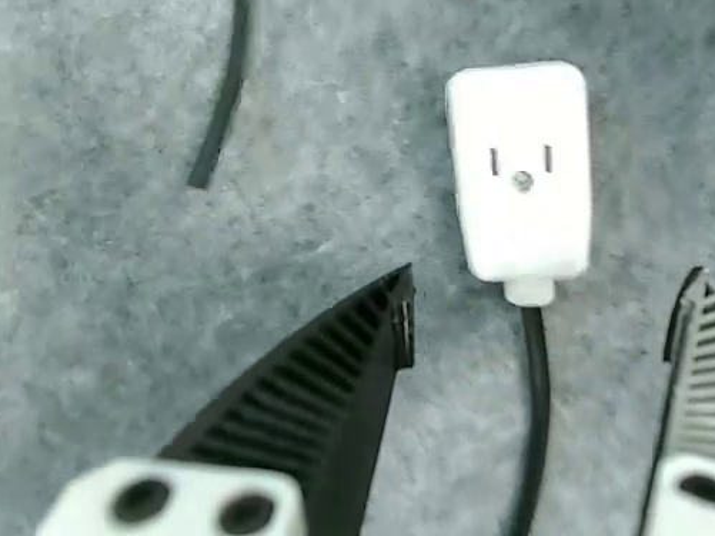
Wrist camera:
Operator: Does a 2 cm opening suffice to grasp the plug at <518, 119> across its width? (Y/N)
Robot: N
Operator: how long is the plug at <518, 119>
(Unit: cm) No need to be exact. Use a full sentence.
Robot: In real life, the plug at <518, 119> is about 6 cm long.
Operator: What's the range from the camera to the plug at <518, 119> (cm)? No need to be exact. Use a full sentence.
Robot: The z-distance from the camera to the plug at <518, 119> is 14 cm.
